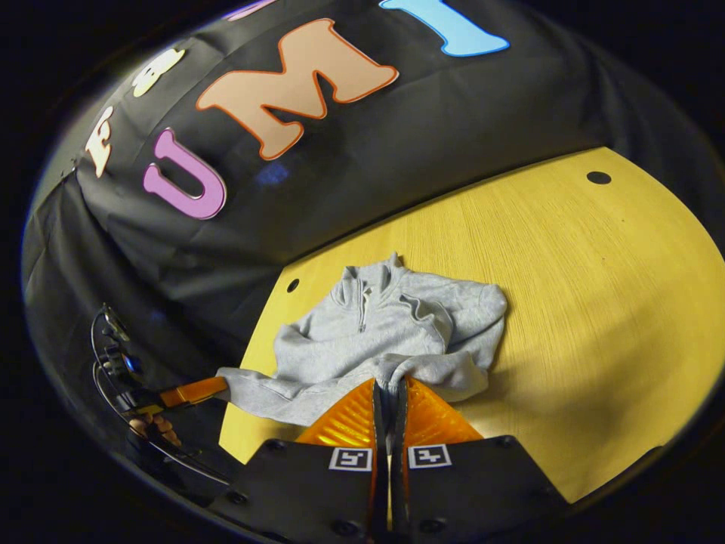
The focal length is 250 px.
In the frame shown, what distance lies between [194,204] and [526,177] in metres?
0.86

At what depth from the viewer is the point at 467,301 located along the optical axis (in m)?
0.31

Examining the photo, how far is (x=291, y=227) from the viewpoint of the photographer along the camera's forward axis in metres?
0.63

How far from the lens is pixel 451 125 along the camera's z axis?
0.37 meters

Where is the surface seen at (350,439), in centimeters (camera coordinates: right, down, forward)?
(-0.7, 7.9, 7.9)

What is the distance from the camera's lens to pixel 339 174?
49.6 cm

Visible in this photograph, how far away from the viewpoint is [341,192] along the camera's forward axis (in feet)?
1.77

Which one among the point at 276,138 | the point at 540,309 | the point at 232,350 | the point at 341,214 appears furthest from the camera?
the point at 232,350

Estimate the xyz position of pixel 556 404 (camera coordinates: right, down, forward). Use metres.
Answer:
(0.210, 0.167, 0.164)

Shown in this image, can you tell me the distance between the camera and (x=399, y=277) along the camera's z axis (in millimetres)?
436

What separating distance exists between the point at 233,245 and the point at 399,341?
61.2 centimetres

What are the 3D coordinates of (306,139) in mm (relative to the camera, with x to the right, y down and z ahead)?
(-121, -311, 426)

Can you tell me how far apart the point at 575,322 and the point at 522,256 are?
0.510 ft

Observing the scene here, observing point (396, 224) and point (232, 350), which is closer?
point (396, 224)

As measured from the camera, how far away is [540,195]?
15.10 inches

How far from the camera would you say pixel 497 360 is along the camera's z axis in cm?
25.2

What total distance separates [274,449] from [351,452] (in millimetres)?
30

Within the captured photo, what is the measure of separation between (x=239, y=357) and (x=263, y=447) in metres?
1.12

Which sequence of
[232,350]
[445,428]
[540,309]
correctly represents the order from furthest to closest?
[232,350] > [540,309] > [445,428]

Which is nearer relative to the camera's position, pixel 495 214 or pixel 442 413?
pixel 442 413

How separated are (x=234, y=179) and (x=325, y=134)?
25.8 centimetres

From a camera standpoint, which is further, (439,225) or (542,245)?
(439,225)

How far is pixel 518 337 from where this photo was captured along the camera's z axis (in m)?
0.26
